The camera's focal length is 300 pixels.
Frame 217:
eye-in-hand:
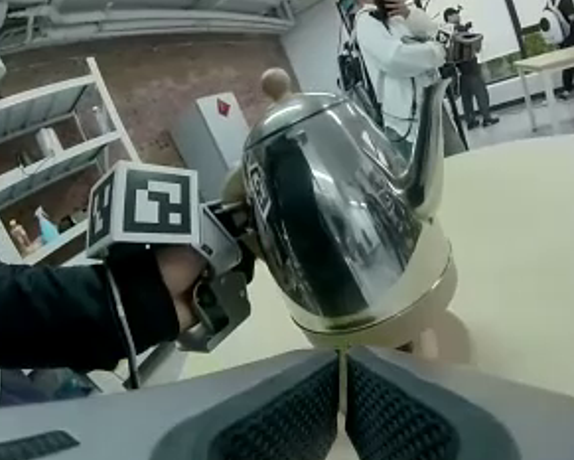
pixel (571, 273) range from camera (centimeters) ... 24.7
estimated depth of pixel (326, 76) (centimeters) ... 463.8
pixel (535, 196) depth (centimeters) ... 39.8
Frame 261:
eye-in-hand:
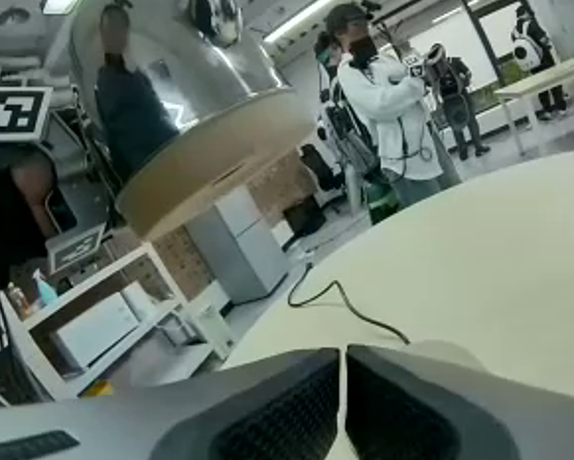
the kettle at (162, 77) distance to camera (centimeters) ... 15.5
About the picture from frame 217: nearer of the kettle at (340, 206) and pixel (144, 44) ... kettle at (340, 206)
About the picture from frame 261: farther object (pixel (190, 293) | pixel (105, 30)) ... pixel (190, 293)
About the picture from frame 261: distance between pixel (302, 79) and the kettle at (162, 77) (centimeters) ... 521.4
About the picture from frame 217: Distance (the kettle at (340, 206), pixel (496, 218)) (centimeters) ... 38.2
